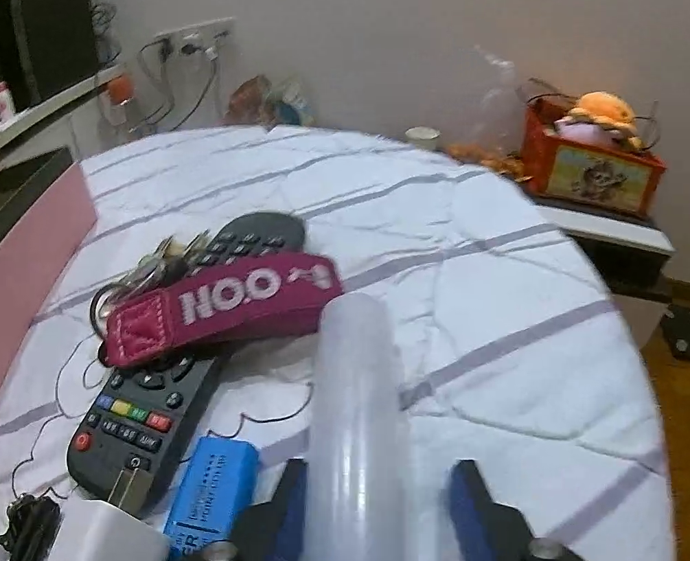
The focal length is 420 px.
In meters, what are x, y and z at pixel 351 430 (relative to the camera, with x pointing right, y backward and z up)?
(0.002, -0.107, -0.039)

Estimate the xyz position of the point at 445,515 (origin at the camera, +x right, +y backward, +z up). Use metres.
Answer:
(0.028, -0.103, -0.065)

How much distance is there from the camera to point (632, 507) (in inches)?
3.82

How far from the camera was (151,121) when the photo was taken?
1.147 meters

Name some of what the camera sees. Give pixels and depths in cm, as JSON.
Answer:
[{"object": "black remote", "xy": [159, 396], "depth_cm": 13.2}, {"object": "blue box", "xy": [211, 500], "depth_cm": 10.1}, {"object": "white charger", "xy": [101, 555], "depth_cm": 6.9}, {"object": "orange box", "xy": [592, 169], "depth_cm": 83.0}]

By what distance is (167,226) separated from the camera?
237mm

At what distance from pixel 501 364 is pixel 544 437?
0.109 ft

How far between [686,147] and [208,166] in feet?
4.145

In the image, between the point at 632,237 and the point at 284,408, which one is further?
the point at 632,237

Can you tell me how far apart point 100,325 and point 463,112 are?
1.044 metres

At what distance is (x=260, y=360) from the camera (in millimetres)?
153

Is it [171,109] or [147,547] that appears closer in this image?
[147,547]

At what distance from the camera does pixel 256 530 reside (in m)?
0.077

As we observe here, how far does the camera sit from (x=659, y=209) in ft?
3.405

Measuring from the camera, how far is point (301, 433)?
12.8cm

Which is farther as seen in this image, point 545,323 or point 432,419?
point 545,323

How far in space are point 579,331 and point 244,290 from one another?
13.5cm

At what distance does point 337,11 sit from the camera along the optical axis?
904 mm
